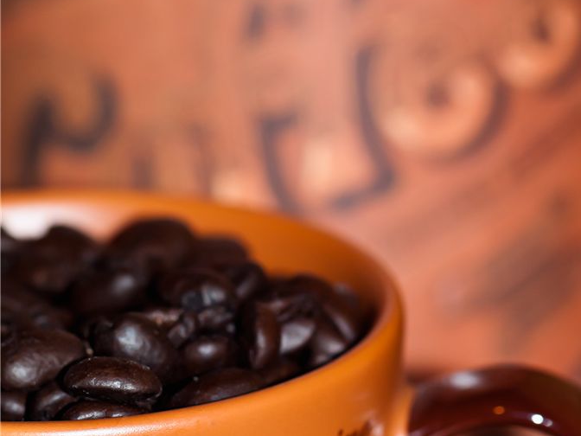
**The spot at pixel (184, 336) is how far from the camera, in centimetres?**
Roughly 23.8 centimetres.

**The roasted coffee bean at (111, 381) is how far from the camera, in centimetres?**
Roughly 22.2 centimetres.

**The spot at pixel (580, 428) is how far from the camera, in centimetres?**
Roughly 24.6 centimetres.

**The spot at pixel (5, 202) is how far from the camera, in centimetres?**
Roughly 28.5 centimetres.

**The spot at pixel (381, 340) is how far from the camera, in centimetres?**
Roughly 23.9 centimetres.

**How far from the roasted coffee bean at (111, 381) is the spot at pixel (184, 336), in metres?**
Roughly 0.019 metres.

